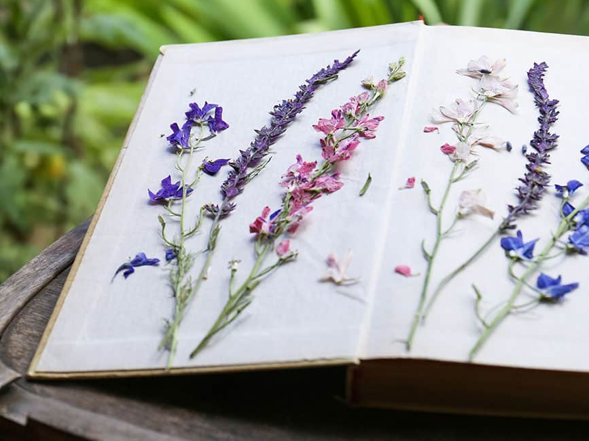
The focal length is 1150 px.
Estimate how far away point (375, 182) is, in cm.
54.3
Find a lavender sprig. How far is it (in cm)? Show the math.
Location: (529, 176)
Endpoints: (424, 317), (546, 64)
Size in the image = √((546 - 424)² + (317 - 64)²) = 281 px
Actual size ≈ 13.6 cm
Distance = focal length · actual size / size in the image = 1150 · 13.6 / 281 = 55.7 cm
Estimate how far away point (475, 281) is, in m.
0.506
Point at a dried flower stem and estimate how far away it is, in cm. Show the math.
Location: (289, 218)
Endpoints: (193, 356), (401, 60)
Size in the image = √((401 - 193)² + (356 - 60)²) = 362 px
Actual size ≈ 16.6 cm
Distance = focal length · actual size / size in the image = 1150 · 16.6 / 362 = 52.7 cm
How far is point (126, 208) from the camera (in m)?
0.564
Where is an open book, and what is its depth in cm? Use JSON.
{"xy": [386, 227], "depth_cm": 52.3}
